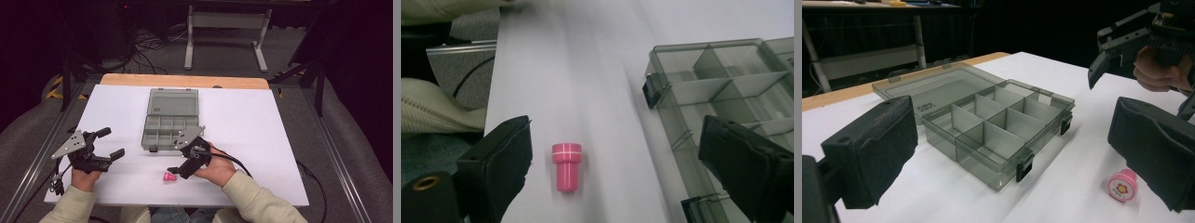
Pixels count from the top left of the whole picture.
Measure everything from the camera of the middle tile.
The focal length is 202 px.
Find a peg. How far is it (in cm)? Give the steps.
Location: (567, 166)
Edge pixels: (567, 143), (567, 191)
Apparent size = 191 − 143 = 48 px
Actual size ≈ 3.8 cm
Distance = focal length × actual size ÷ apparent size = 202 × 3.8 ÷ 48 = 16.0 cm
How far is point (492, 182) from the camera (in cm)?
6.2
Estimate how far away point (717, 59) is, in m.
0.20
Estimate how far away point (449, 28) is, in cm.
29.2
